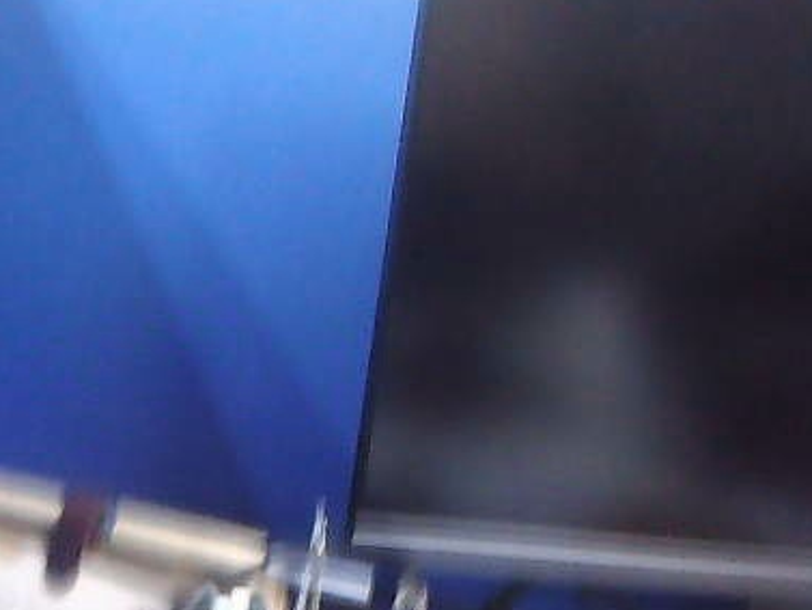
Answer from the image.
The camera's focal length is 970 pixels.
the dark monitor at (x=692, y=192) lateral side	right
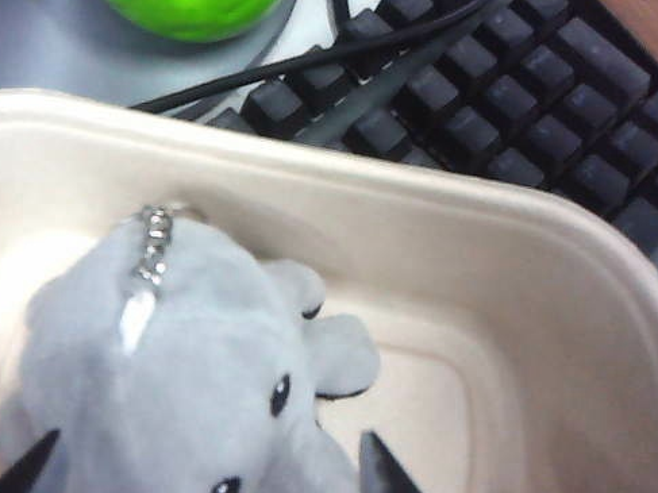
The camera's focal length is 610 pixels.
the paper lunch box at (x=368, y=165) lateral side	right
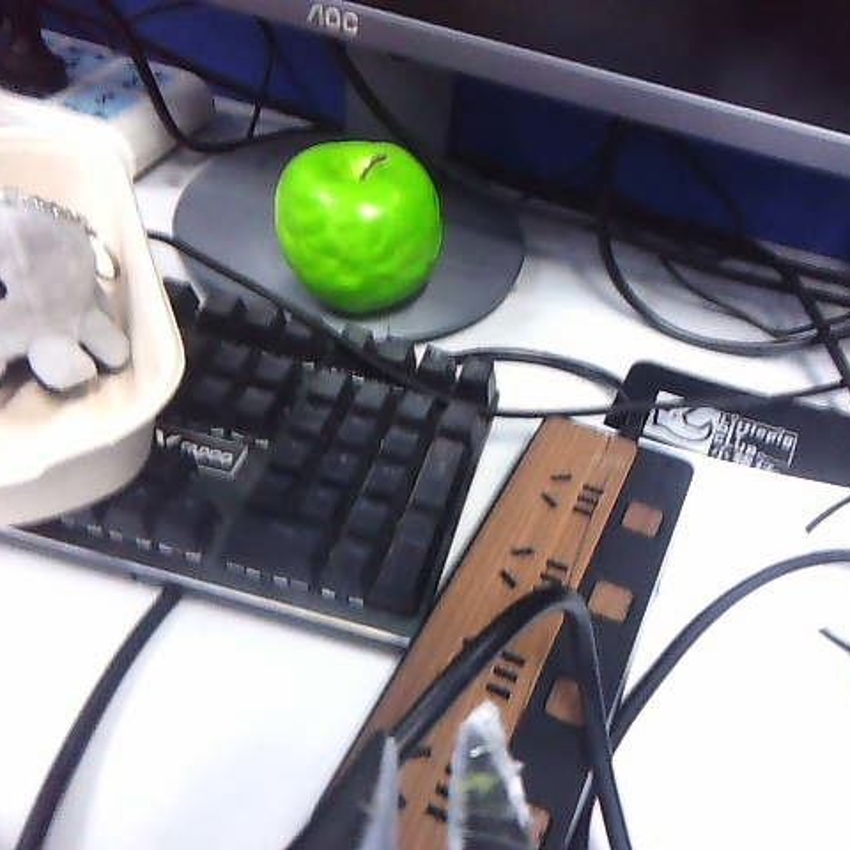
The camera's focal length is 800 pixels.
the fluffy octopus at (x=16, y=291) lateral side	left
